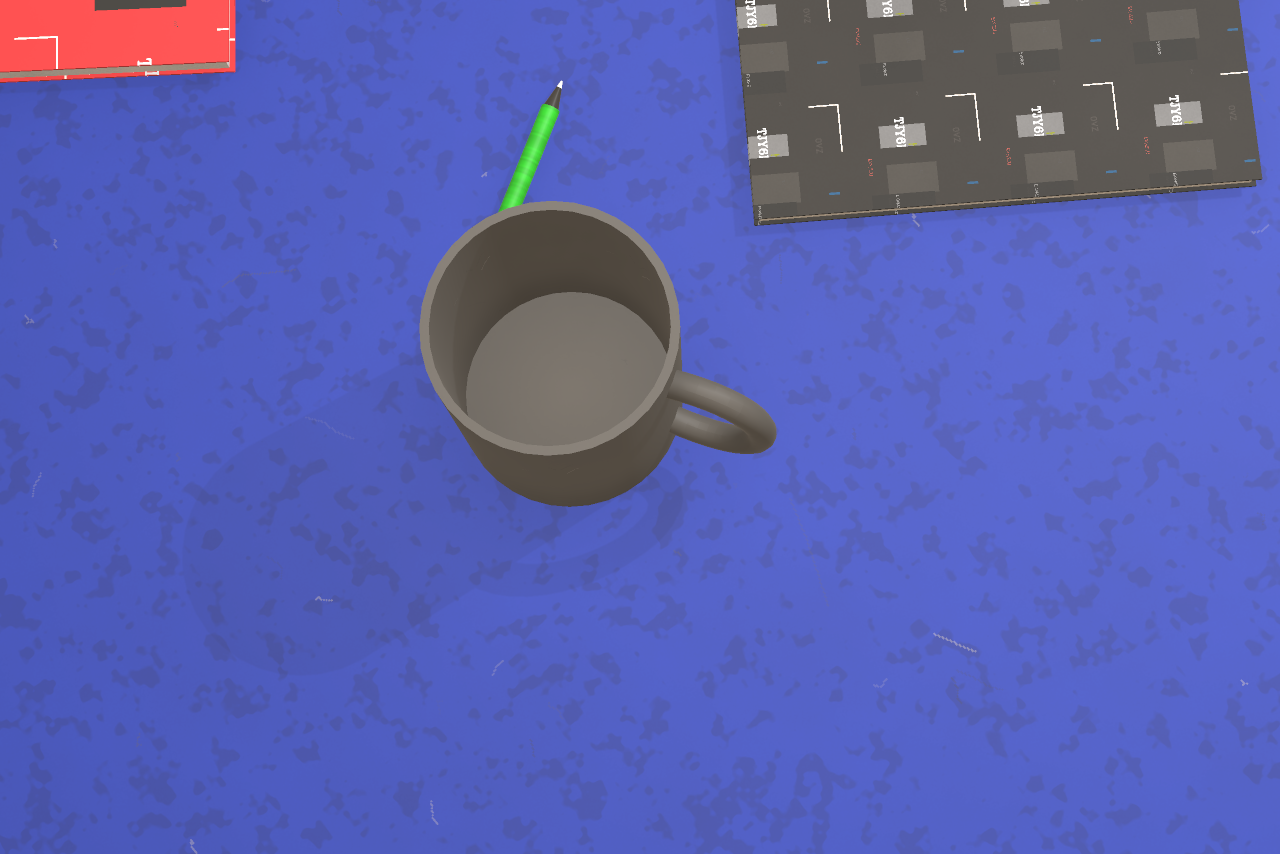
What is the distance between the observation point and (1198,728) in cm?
74.8

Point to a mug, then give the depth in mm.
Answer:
(569, 356), 775 mm

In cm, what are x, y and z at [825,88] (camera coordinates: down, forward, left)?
(-12.7, 78.5, -6.9)

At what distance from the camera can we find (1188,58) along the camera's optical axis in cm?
78.3

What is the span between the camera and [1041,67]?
0.784 metres

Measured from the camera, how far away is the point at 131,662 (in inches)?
30.03

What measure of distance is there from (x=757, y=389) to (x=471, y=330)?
108mm

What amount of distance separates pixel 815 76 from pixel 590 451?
0.202 m

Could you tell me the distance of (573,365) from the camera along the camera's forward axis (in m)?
0.774

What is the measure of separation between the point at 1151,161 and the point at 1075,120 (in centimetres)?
3.2

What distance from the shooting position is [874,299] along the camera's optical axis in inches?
30.69

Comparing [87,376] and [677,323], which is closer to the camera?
[677,323]

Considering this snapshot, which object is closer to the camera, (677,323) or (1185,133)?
(677,323)

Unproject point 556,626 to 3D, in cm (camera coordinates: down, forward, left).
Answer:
(7.2, 76.1, 3.0)

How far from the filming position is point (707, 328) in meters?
0.779

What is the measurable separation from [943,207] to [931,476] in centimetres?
10.2

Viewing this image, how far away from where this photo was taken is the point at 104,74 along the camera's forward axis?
803 millimetres
